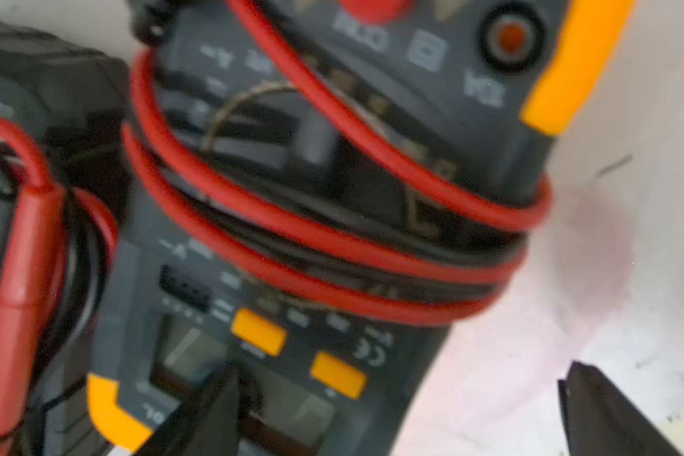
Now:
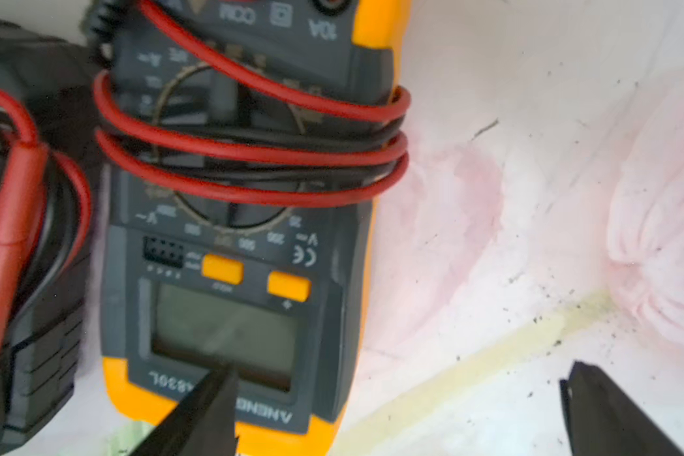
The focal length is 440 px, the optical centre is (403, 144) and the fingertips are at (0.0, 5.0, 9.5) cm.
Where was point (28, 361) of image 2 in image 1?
[60, 421]
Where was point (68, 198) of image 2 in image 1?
[92, 245]
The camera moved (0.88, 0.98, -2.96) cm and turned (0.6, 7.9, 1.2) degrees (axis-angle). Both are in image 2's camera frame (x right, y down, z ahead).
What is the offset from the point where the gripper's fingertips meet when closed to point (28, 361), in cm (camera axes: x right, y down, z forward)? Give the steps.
In image 1: (60, 421)
Lens distortion: small
With the camera's turn undone = (60, 421) rotated by (-0.6, -7.9, -1.2) degrees = (-46, 473)
Shift in y = 473 - 361 = 112 px
Pixels from centre = 473 - 144 = 329 px
Depth = (focal length · move down - pixels from centre · move ahead) / shift = (440 · 0.98 - 329 · (-2.96)) / 112 = (431.2 - (-973.84)) / 112 = 1405.04 / 112 = 12.5 cm
Right of the camera ≈ -10.7 cm
Down from the camera ≈ 5.8 cm
From the fingertips = (right, down, depth) - fingertips = (-10.7, 5.8, 12.5) - (0.0, 5.0, 9.5) = (-10.7, 0.8, 3.0) cm
Between the fingers? no
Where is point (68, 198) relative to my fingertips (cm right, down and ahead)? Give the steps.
In image 1: (92, 245)
Lens distortion: small
With the camera's turn undone = (92, 245) rotated by (-0.6, -7.9, -1.2) degrees = (-8, 270)
Shift in x = -8 - 68 = -76 px
Pixels from centre = -8 - 403 = -411 px
Depth = (focal length · move right - pixels from centre · move ahead) / shift = (440 · 0.88 - (-411) · (-2.96)) / (-76) = (387.2 - 1216.56) / (-76) = -829.36 / (-76) = 10.9 cm
Right of the camera = (x - centre x) · depth / focal length = (68 - 403) · 10.9 / 440 = -8.3 cm
Down from the camera = (y - centre y) · depth / focal length = (198 - 144) · 10.9 / 440 = 1.3 cm
From the fingertips = (right, down, depth) - fingertips = (-8.3, 1.3, 10.9) - (0.0, 5.0, 9.5) = (-8.3, -3.7, 1.4) cm
Between the fingers? no
